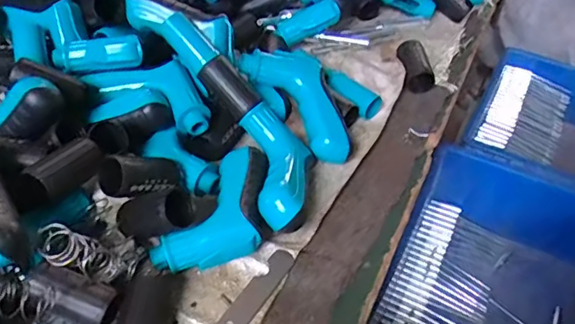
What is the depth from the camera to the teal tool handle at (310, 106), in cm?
53.6
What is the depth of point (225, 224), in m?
0.435
